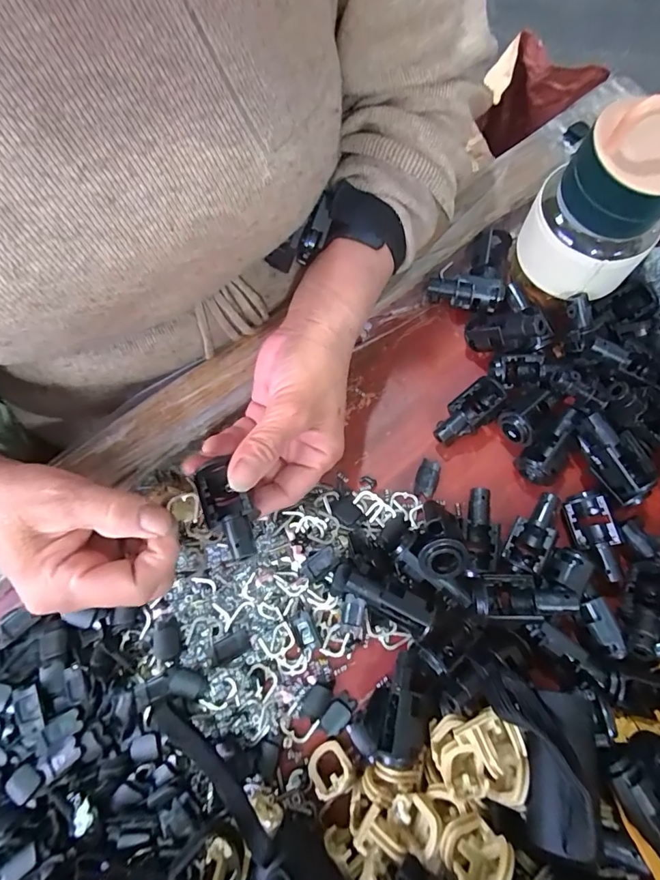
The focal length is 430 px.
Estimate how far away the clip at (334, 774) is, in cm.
23.4
